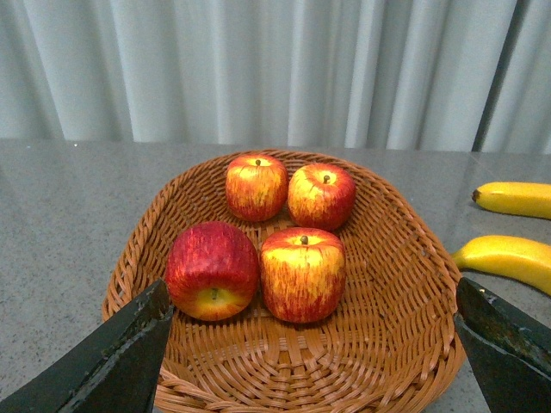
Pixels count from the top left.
In the approach direction, what's the distance between the fingertips and the banana at x=517, y=198? Tell me briefly.
11.9 inches along the approach axis.
Work out how far the gripper fingertips are from the red apple at x=256, y=178. Answer in a sentence.
It's 10.3 inches.
Which direction and how far sideways to align the fingertips with the banana at x=517, y=198? Tell me briefly.
Looks like 11.7 inches right.
